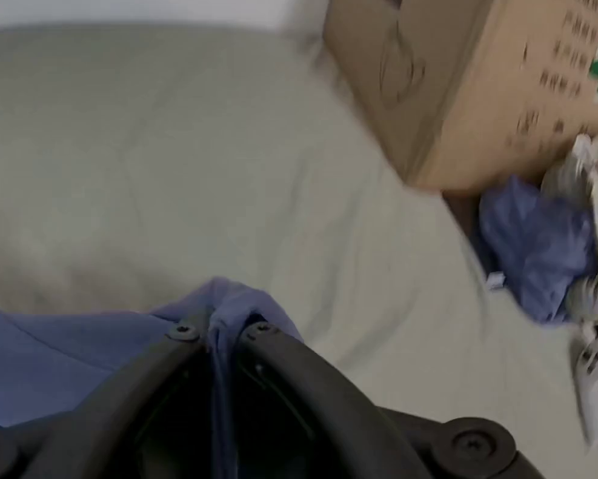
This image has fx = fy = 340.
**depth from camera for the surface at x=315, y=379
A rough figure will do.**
about 7 cm

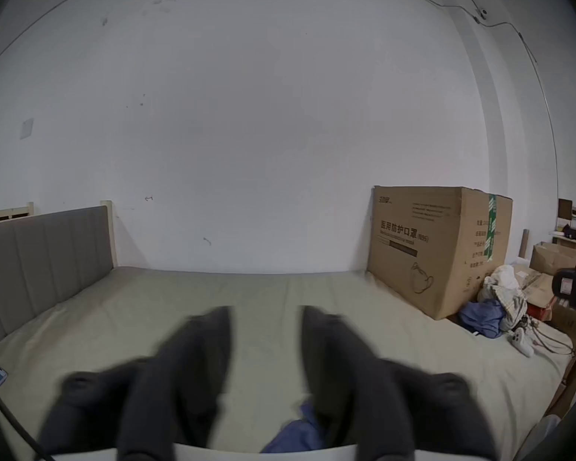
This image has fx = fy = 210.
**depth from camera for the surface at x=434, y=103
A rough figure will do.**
about 114 cm

